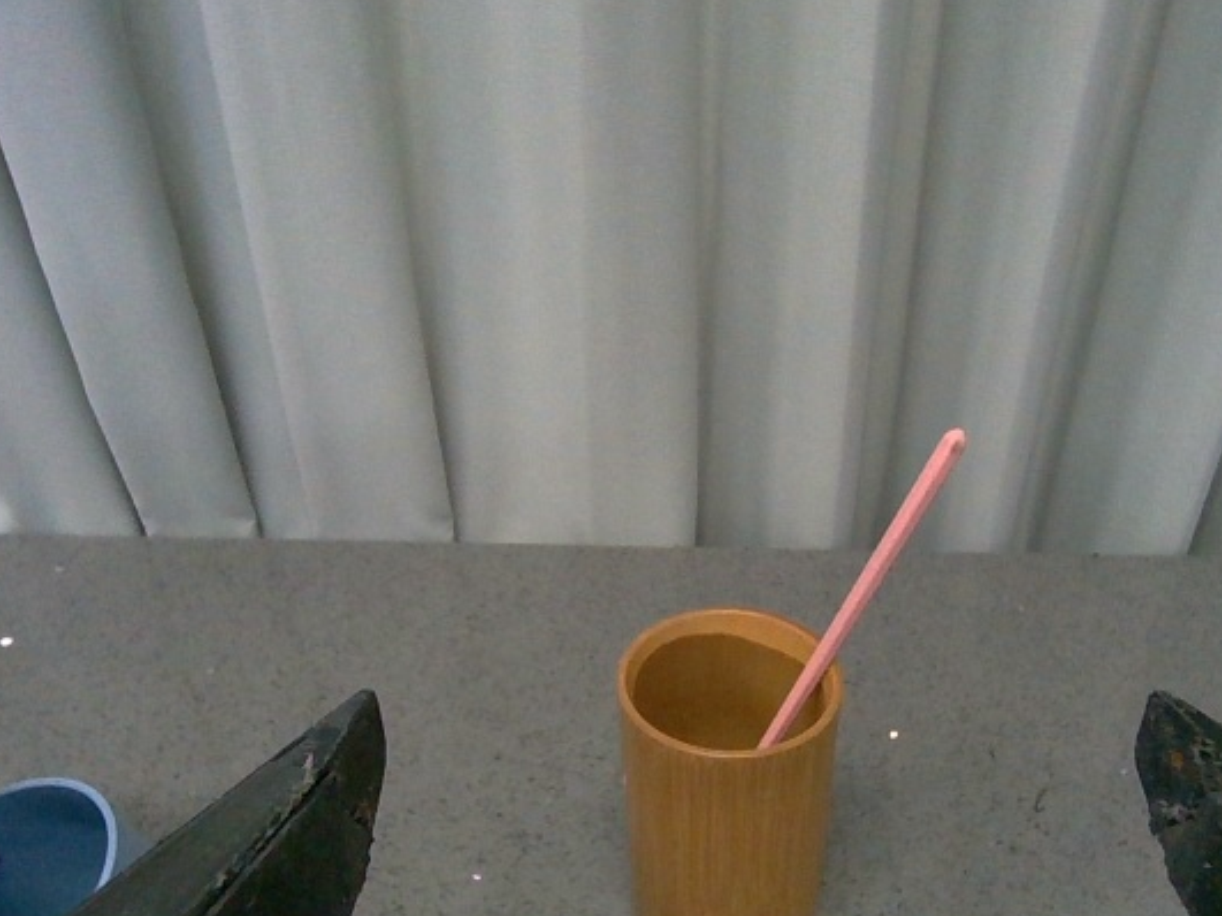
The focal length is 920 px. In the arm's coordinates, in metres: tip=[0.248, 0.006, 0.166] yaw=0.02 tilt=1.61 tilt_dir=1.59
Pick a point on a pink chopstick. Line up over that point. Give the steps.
Pink chopstick: at (946, 454)
Going straight down, the gripper lands: below the image
Error right in the image ≈ 0.077 m
Error up in the image ≈ 0.182 m
Image right, in the arm's axes = (cos(yaw), sin(yaw)) = (cos(0.02), sin(0.02)) = (1.000, 0.020)
Image up, in the arm's axes = (-sin(yaw), cos(yaw)) = (-0.020, 1.000)
Move = error right * image right + error up * image up = 0.077 * (1.000, 0.020) + 0.182 * (-0.020, 1.000) = (0.073, 0.184) m
Goal = tip + move = (0.248, 0.006) + (0.073, 0.184) = (0.321, 0.190) m
Distance to move = sqrt(0.073^2 + 0.184^2) = 0.198 m
Lined up to begin with (within 0.02 m)? 0.198 >= 0.02, so no
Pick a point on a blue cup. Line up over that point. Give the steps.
Blue cup: at (56, 834)
Going straight down, the gripper lands: below the image
Error right in the image ≈ -0.238 m
Error up in the image ≈ 0.160 m
Image right, in the arm's axes = (cos(yaw), sin(yaw)) = (cos(0.02), sin(0.02)) = (1.000, 0.020)
Image up, in the arm's axes = (-sin(yaw), cos(yaw)) = (-0.020, 1.000)
Move = error right * image right + error up * image up = -0.238 * (1.000, 0.020) + 0.160 * (-0.020, 1.000) = (-0.241, 0.155) m
Goal = tip + move = (0.248, 0.006) + (-0.241, 0.155) = (0.007, 0.161) m
Distance to move = sqrt((-0.241)^2 + 0.155^2) = 0.287 m
Lined up to begin with (within 0.02 m)? 0.287 >= 0.02, so no
